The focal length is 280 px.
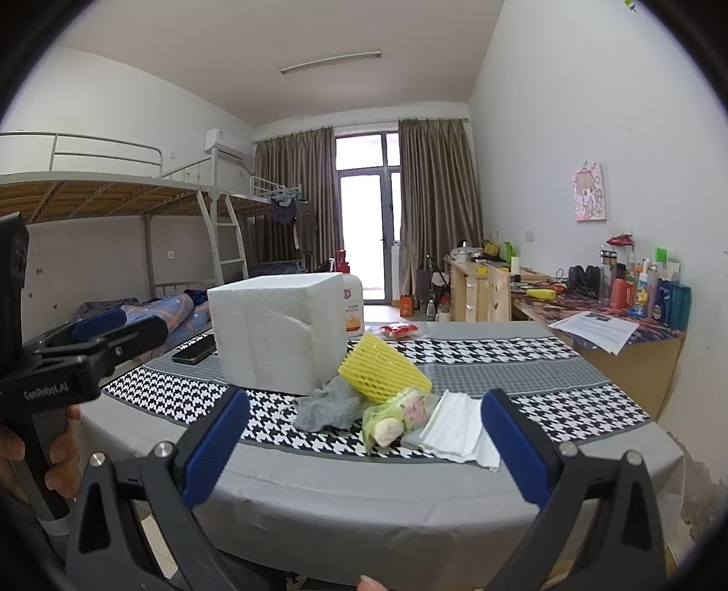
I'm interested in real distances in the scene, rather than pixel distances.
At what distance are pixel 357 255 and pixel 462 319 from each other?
2022 mm

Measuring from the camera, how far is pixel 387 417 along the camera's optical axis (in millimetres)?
283

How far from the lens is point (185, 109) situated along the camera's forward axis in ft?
7.203

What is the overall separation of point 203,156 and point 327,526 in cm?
389.8

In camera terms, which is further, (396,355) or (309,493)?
(396,355)

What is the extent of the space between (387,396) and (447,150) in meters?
3.984

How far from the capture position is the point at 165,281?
2.435m

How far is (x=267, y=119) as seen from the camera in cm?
350.6

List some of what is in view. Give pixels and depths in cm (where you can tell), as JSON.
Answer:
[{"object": "grey sock", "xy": [326, 409], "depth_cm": 32.3}, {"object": "yellow foam net", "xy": [385, 368]}, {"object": "white bottle", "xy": [351, 309]}, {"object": "black phone", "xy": [195, 350], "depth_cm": 54.1}, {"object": "white foam box", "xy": [277, 334], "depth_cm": 37.2}, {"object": "green plastic bag", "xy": [393, 416], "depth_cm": 28.3}]

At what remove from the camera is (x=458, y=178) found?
134.19 inches

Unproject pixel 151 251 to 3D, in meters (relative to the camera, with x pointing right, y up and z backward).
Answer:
(-2.148, 0.593, -2.153)

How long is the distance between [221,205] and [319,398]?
2722 millimetres

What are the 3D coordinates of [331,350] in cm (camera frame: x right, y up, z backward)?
(-5.3, -6.5, -44.0)

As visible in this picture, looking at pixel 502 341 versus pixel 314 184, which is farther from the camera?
pixel 314 184

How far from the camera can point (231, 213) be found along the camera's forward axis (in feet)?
6.773

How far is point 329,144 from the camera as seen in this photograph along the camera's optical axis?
361.3 centimetres

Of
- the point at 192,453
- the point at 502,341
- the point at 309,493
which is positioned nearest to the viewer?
the point at 192,453

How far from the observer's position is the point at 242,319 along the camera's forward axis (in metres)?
0.378
